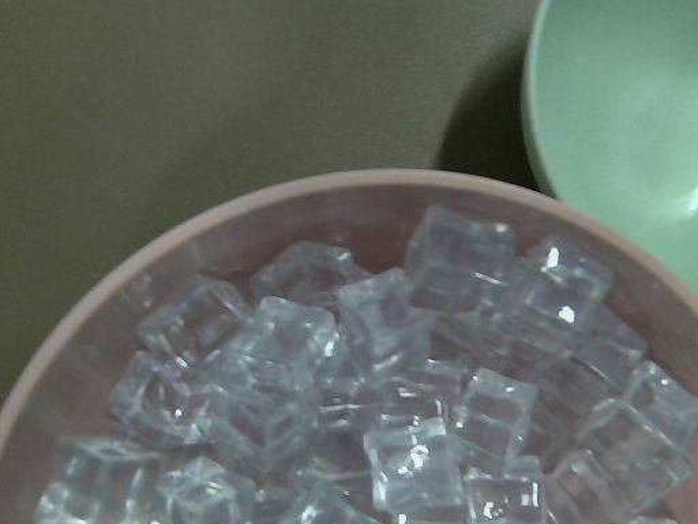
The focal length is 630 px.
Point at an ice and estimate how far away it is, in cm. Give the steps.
Position in the image: (94, 504)
Edge pixels: (50, 484), (149, 508)
Size in pixels = sqrt((149 - 50)^2 + (508 - 484)^2) = 102 px
Actual size ≈ 2.6 cm
Distance from the camera = focal length * actual size / size in pixels = 630 * 2.6 / 102 = 16.1 cm
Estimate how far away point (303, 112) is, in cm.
23.4
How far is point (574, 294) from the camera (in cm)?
15.6
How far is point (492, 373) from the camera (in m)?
0.181
